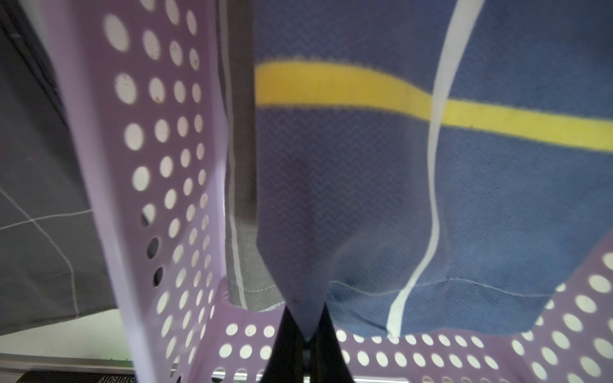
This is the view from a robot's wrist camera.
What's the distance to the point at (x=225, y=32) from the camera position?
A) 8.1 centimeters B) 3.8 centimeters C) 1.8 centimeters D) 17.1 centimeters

A

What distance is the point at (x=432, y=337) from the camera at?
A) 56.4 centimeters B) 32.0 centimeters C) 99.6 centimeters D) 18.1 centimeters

D

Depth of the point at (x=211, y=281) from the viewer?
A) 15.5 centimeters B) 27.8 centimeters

A

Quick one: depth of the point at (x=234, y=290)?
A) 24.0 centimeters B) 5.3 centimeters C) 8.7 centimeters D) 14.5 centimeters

D

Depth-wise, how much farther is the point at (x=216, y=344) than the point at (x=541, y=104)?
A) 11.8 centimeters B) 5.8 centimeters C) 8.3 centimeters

C

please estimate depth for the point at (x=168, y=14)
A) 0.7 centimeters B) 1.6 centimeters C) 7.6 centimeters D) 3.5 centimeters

C

